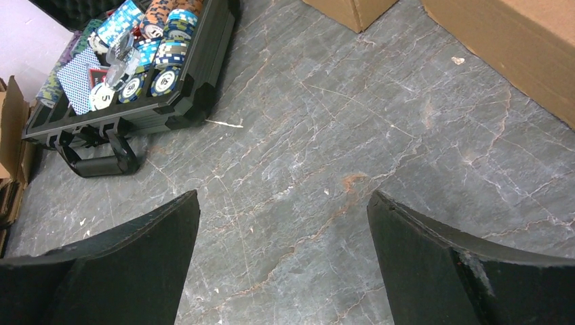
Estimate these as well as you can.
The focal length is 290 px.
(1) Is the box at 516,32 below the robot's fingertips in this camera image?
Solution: no
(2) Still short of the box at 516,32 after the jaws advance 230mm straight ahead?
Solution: no
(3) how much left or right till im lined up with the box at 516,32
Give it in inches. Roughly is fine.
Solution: 6in right
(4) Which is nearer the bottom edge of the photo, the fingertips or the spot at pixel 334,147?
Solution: the fingertips
